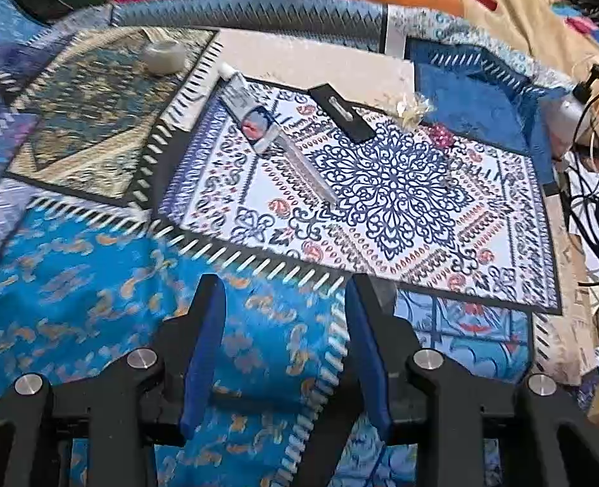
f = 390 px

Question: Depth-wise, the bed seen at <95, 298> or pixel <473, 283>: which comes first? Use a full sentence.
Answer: In the depth comparison of the bed seen at <95, 298> and pixel <473, 283>, the closer one is the bed seen at <95, 298>.

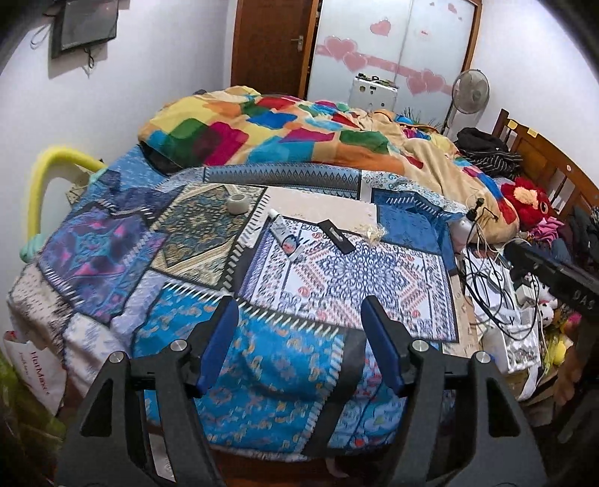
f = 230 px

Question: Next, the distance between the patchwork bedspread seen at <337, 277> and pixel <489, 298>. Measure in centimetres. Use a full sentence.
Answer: The real-world distance between the patchwork bedspread seen at <337, 277> and pixel <489, 298> is approximately 42.7 centimetres.

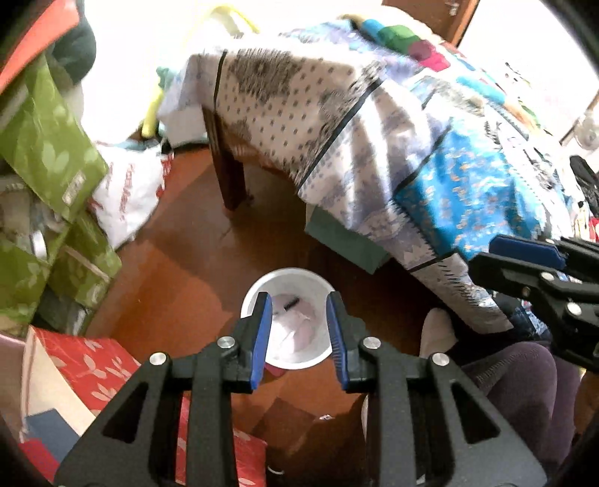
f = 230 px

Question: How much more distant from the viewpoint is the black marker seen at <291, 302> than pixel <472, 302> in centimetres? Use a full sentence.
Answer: The difference in camera distance, the black marker seen at <291, 302> minus pixel <472, 302>, is 24.0 centimetres.

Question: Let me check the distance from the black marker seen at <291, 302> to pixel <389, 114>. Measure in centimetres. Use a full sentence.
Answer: distance from the black marker seen at <291, 302> to pixel <389, 114> is roughly 43.7 centimetres

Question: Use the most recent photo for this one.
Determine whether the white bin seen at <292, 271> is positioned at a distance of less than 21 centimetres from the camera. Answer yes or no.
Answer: No.

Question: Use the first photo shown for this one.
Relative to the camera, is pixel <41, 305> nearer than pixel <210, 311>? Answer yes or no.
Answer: No.

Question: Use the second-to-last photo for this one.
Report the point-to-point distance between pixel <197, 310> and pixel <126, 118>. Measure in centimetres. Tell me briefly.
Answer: The distance from pixel <197, 310> to pixel <126, 118> is 140.1 centimetres.

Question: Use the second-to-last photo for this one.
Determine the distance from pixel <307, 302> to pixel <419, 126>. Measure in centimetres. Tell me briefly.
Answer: The estimated distance from pixel <419, 126> to pixel <307, 302> is 124.7 centimetres.

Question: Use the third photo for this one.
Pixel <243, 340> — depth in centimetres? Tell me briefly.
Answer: The distance between the lens and pixel <243, 340> is 8.1 centimetres.

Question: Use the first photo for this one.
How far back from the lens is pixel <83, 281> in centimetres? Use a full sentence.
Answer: The estimated depth of pixel <83, 281> from the camera is 21.9 centimetres.

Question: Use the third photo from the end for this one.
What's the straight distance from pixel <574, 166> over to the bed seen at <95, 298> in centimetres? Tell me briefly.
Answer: Straight-line distance, pixel <574, 166> to the bed seen at <95, 298>: 63.4 centimetres.

